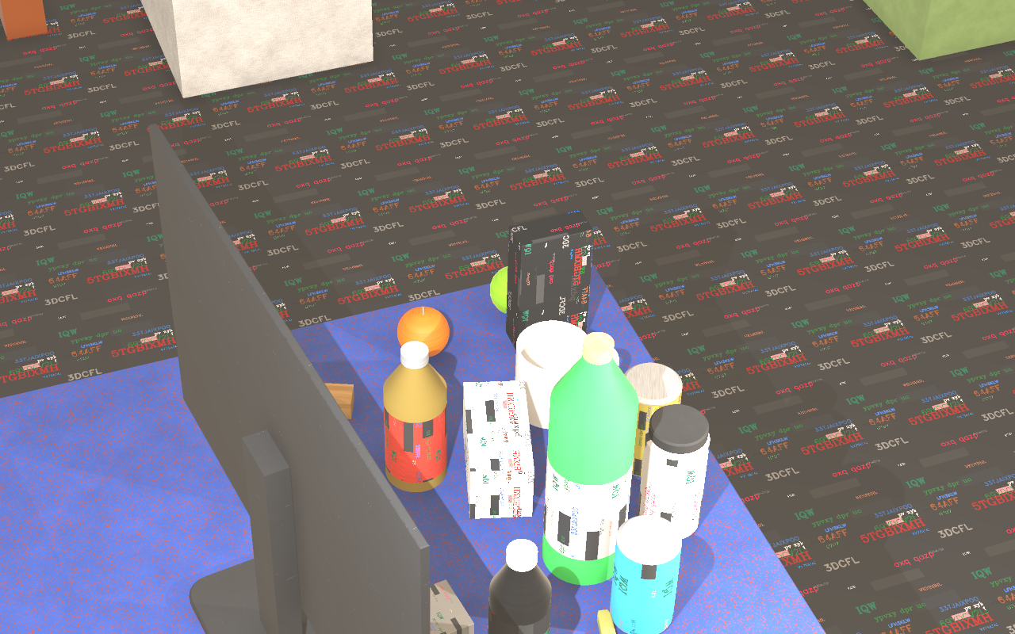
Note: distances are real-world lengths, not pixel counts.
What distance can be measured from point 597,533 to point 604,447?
12.8 cm

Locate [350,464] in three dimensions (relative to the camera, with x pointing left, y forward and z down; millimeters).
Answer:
(130, 1582, 121)

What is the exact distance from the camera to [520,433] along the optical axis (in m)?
2.090

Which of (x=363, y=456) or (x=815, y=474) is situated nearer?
(x=363, y=456)

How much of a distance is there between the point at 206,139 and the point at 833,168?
1348 mm

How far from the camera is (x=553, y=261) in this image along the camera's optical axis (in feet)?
7.271

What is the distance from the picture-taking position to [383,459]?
2.161 m

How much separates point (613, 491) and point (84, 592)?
56.6 cm

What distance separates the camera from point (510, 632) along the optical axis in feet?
6.099

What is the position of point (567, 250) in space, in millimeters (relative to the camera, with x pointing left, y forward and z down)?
(-69, 2212, -77)

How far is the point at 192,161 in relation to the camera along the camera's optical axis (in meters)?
4.071

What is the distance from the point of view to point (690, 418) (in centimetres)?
200.6

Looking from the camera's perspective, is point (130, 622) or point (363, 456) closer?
point (363, 456)

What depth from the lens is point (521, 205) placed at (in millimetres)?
3986

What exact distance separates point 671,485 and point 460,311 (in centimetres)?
44.4

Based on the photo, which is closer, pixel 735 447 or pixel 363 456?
pixel 363 456

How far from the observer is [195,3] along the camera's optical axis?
408.8 cm
